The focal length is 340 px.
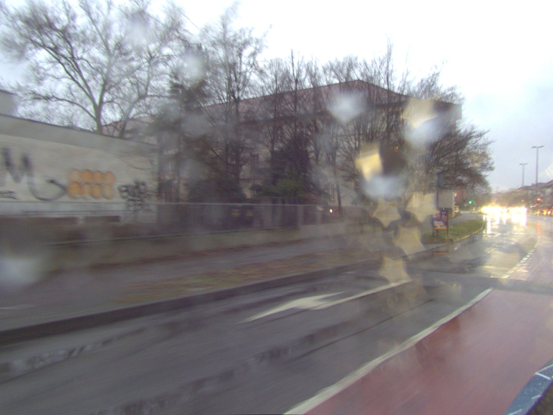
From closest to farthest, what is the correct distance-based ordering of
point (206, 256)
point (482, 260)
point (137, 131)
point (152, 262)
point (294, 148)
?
point (152, 262), point (206, 256), point (482, 260), point (294, 148), point (137, 131)

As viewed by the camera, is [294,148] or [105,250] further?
[294,148]

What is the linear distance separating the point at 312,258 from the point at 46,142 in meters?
15.2

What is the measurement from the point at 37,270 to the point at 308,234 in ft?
30.0

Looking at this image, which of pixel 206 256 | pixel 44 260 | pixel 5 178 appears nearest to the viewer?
pixel 44 260

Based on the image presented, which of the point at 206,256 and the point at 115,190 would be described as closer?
the point at 206,256

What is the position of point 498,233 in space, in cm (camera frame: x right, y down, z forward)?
(1198, 136, 1877)

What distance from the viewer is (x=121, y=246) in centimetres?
761

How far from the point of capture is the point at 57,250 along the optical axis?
6630 mm

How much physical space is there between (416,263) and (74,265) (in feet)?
26.3

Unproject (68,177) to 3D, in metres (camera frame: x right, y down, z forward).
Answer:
(-10.90, -1.51, 17.80)

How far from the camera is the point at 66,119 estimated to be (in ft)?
114

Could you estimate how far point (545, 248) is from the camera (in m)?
12.3

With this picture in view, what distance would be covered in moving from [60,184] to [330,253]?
48.9ft

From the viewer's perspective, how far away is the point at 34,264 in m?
6.32

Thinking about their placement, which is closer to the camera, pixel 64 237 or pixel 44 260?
pixel 44 260

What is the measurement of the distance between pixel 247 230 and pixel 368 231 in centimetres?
869

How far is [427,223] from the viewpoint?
25018mm

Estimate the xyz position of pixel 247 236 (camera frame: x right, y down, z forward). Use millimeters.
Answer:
(-895, 856, 10709)

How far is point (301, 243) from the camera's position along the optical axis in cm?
1188

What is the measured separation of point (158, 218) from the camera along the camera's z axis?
31.9ft

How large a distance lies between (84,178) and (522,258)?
64.7 feet

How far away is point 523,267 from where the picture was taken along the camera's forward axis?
27.7ft
